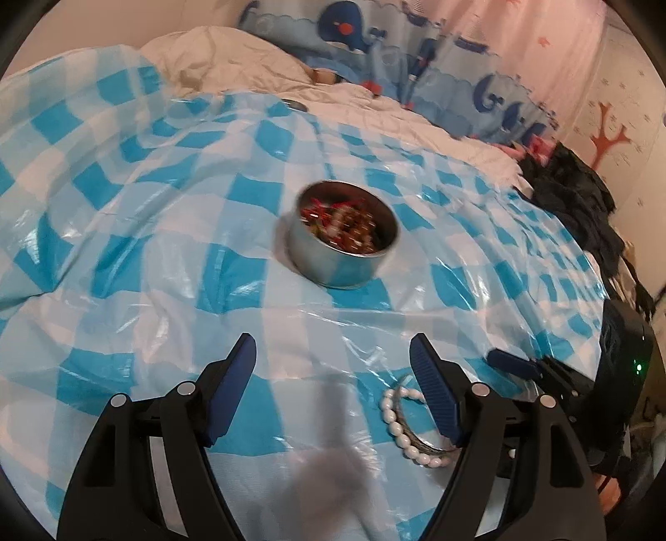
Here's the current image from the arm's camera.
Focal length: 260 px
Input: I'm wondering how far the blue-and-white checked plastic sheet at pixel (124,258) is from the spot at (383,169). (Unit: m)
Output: 0.397
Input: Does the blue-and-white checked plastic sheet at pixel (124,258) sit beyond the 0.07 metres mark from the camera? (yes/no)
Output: Yes.
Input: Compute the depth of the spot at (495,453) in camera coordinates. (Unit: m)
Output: 0.043
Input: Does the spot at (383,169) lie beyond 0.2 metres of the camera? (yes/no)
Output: Yes.
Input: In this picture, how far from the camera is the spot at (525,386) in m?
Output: 0.191
